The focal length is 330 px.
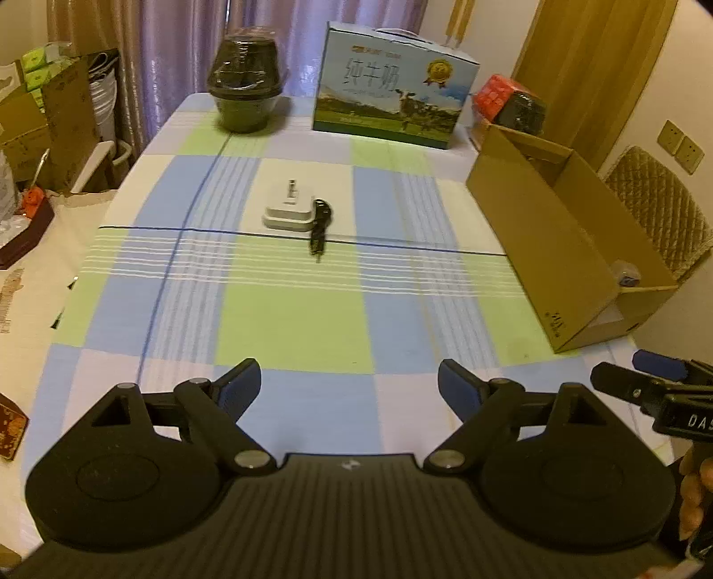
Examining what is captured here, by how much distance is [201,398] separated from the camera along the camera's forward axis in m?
0.084

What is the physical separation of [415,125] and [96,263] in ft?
1.878

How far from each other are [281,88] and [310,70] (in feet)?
3.350

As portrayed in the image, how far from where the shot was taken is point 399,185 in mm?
508

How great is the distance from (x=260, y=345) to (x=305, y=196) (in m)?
0.198

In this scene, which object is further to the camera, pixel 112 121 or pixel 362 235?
pixel 112 121

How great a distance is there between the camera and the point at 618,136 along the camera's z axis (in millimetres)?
755

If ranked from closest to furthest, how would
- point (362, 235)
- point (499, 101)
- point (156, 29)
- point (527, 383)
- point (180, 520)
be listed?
point (180, 520) < point (527, 383) < point (362, 235) < point (499, 101) < point (156, 29)

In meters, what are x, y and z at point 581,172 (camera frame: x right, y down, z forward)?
(0.433, -0.209, 0.490)

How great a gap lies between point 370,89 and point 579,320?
1.596ft

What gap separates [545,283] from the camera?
0.373 metres

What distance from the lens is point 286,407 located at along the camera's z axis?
0.267 meters

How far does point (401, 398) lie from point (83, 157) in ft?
4.335

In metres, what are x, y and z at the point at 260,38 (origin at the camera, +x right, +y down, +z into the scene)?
(-0.143, -0.387, 0.407)

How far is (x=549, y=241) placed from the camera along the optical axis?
1.189ft

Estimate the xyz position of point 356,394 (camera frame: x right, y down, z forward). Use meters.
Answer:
(0.005, 0.100, 0.287)

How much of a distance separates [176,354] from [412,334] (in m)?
0.236

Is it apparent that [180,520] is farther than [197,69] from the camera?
No

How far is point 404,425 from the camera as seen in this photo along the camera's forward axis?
10.83 inches

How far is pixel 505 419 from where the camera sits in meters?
0.074

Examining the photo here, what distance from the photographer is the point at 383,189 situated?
0.492 m

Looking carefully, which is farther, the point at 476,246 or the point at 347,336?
the point at 476,246

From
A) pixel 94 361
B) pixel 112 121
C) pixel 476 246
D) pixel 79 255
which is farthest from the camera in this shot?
pixel 112 121
